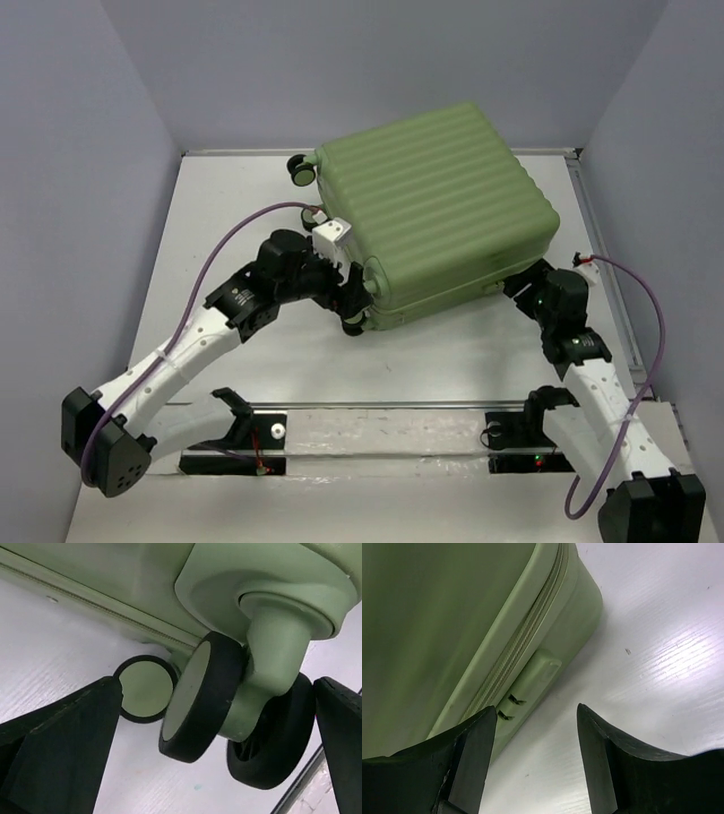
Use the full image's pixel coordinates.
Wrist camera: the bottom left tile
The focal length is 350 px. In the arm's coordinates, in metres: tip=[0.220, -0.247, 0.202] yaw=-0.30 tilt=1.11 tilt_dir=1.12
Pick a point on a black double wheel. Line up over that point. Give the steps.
Black double wheel: pixel (210, 708)
Where the gripper would land: (216, 676)
Offset right in the picture ≈ -0.007 m
Offset up in the picture ≈ -0.014 m
Picture right, in the arm's axes = (cos(yaw), sin(yaw)) = (cos(-0.30), sin(-0.30)) = (0.955, -0.296)
Picture up, in the arm's axes = (-sin(yaw), cos(yaw)) = (0.296, 0.955)
Move = offset right × picture right + offset up × picture up = -0.007 × (0.955, -0.296) + (-0.014) × (0.296, 0.955) = (-0.011, -0.011) m
New position = tip + move = (0.220, -0.247) + (-0.011, -0.011) = (0.209, -0.258) m
Length of the move = √((-0.011)² + (-0.011)²) = 0.016 m
Already lined up (within 0.02 m)? 0.016 < 0.02, so yes
